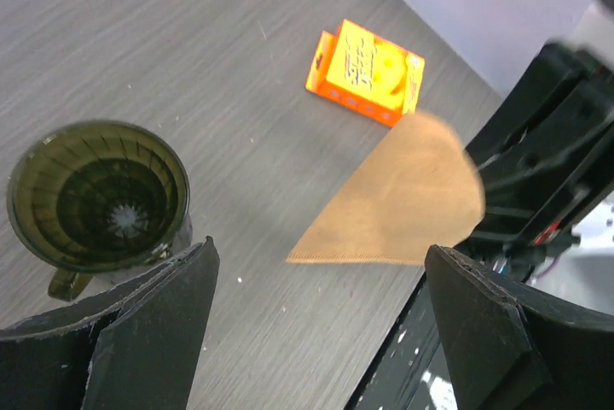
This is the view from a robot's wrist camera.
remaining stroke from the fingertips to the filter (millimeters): 41
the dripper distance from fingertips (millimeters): 236
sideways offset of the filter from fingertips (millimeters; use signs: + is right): 41
